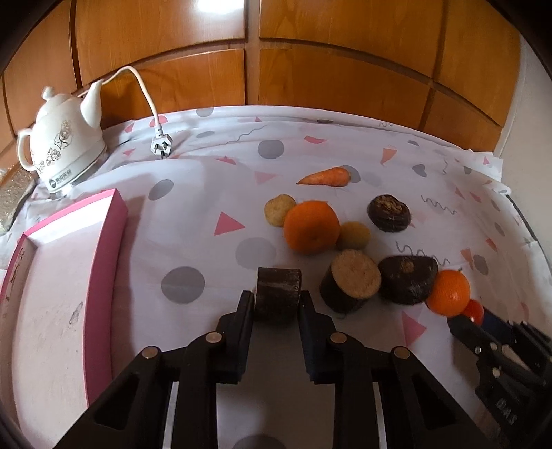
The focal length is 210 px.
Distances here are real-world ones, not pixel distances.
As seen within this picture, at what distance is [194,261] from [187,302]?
32 mm

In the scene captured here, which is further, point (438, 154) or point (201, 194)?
point (438, 154)

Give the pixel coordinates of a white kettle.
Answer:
(62, 142)

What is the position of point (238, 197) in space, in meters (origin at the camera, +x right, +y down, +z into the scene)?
(-0.034, -0.041, 0.196)

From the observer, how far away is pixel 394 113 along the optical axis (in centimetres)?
33.3

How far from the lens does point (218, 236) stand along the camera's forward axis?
16.3cm

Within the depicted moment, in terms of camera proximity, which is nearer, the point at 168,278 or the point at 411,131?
the point at 168,278

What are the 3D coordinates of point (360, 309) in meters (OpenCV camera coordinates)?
(0.059, 0.047, 0.130)

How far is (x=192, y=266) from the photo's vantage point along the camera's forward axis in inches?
5.62

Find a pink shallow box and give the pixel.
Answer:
(62,283)

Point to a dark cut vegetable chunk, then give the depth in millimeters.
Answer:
[278,294], 106 millimeters

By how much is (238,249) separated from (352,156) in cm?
19.5

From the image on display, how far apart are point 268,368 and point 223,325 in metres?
0.040

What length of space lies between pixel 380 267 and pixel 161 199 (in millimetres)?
201

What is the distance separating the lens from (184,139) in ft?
0.947

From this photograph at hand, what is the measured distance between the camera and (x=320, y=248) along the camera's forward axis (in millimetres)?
150

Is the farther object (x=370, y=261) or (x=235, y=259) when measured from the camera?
(x=235, y=259)

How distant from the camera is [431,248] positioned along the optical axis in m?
0.171

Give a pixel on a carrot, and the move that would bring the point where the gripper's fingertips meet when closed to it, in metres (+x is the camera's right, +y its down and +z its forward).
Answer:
[325,177], offset (0.056, -0.102, 0.083)

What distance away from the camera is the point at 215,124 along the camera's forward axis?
31.2cm

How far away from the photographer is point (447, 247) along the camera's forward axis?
0.174m
